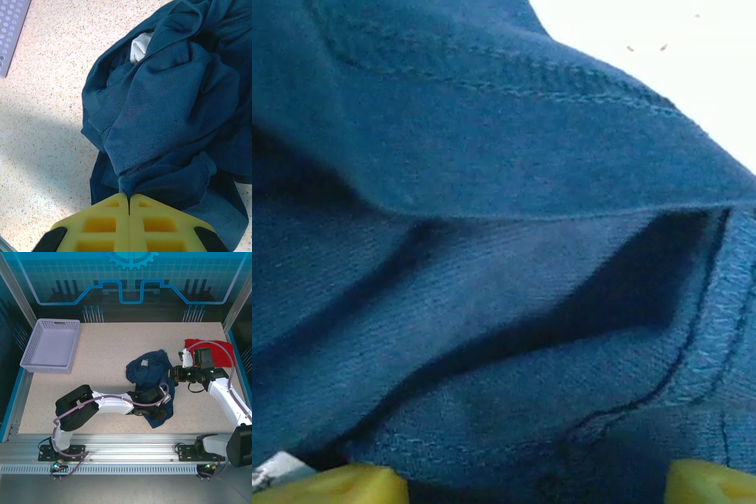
Q: Is the stitched hem at (711, 324) found on the right side of the jaws from the camera's view?
A: yes
Q: Estimate depth: the stitched hem at (711, 324). In centimetres, please.
A: 8.3
